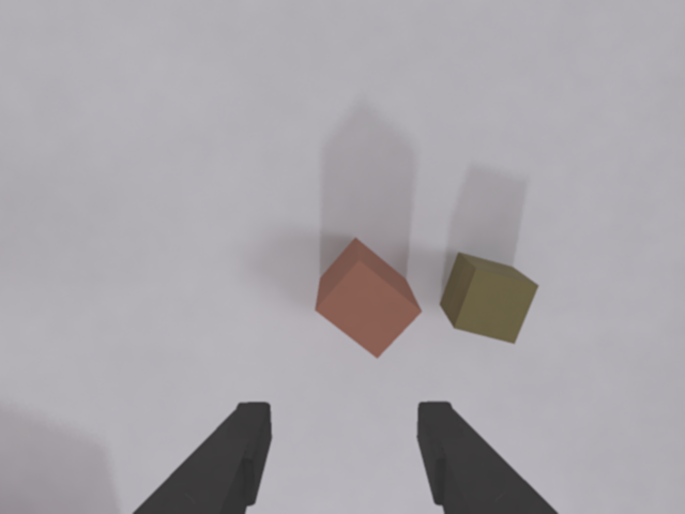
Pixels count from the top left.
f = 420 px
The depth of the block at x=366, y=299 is 16.8 cm.
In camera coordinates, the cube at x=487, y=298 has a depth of 18.2 cm.
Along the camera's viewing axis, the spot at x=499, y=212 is 20.2 cm out.
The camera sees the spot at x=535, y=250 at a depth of 20.7 cm.
